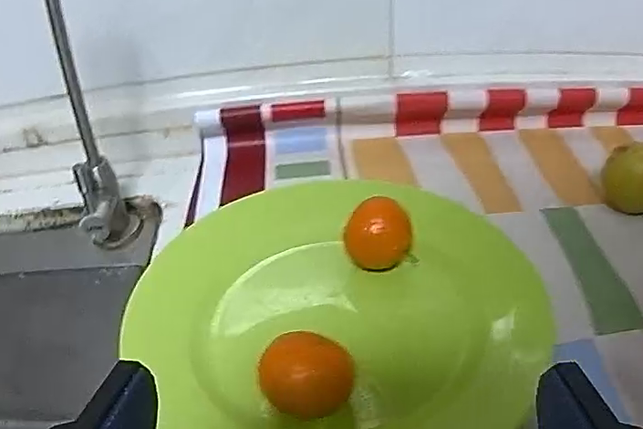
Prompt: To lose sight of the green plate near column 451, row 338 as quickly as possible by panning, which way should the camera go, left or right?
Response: Left.

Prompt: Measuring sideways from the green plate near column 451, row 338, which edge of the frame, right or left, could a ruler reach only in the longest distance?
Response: Left.

